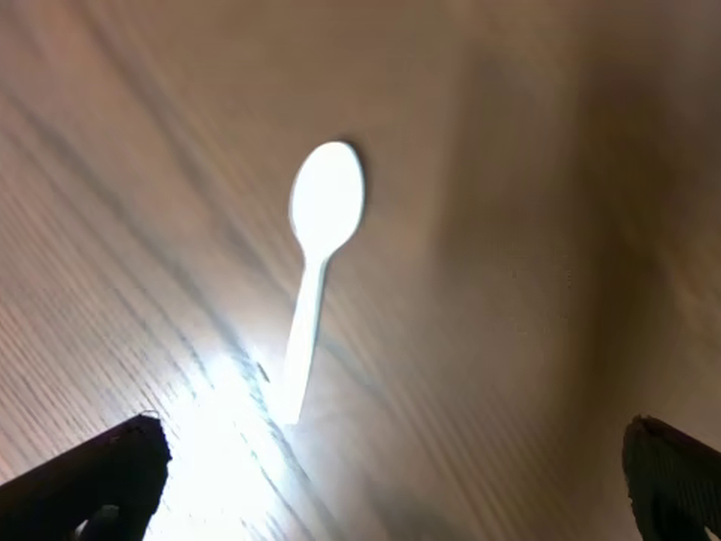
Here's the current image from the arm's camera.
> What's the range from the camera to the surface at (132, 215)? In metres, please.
0.304 m
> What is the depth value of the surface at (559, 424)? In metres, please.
0.294 m
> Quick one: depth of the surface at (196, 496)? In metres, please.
0.305 m
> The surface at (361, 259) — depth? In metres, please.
0.298 m
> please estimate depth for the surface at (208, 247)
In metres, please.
0.303 m
